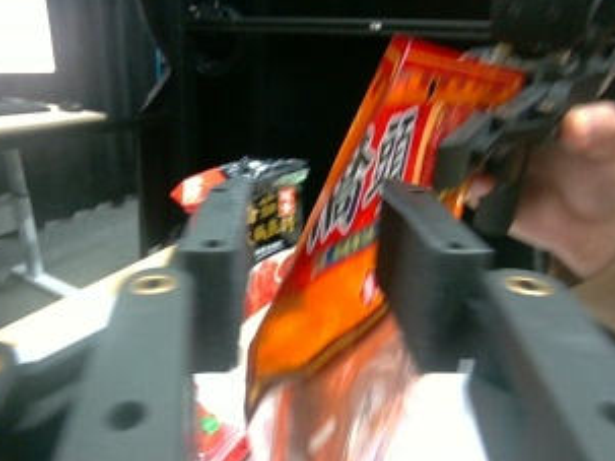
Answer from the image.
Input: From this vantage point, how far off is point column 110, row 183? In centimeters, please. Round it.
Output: 264 cm.
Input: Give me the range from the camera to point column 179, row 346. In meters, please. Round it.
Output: 0.06 m.
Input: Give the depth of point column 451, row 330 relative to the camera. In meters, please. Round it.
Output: 0.09 m.
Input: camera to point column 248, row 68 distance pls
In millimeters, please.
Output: 1387 mm.
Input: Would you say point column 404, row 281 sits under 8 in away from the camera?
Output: Yes.
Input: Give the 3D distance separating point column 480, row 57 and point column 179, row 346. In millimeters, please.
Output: 258 mm.
